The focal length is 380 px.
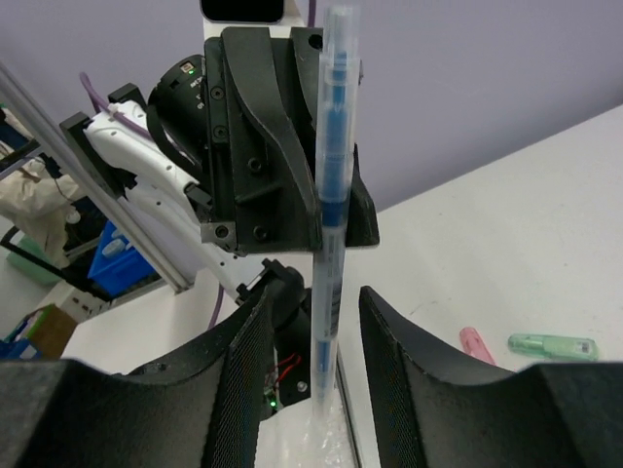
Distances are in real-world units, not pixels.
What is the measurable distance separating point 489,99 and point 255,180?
689 mm

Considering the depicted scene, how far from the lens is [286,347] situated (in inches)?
21.91

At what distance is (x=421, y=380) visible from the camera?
0.064 m

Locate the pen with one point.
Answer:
[331,195]

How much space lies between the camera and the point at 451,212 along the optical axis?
668mm

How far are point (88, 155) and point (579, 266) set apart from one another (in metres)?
0.610

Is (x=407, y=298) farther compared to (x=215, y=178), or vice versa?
(x=407, y=298)

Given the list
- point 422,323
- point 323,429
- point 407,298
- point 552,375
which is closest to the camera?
point 552,375

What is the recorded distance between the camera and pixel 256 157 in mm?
157

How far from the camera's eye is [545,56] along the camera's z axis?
67.4 centimetres

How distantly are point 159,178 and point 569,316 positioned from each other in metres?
0.483

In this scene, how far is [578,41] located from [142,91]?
0.759 metres

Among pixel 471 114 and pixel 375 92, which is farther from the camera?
pixel 471 114

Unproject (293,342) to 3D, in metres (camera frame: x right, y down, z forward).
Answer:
(-0.037, 0.148, 0.552)

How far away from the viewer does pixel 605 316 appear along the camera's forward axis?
42.9 centimetres

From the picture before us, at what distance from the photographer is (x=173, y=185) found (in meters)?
0.363

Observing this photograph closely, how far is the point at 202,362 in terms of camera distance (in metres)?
0.078

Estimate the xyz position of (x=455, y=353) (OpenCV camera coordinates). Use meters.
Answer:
(0.030, 0.025, 0.085)
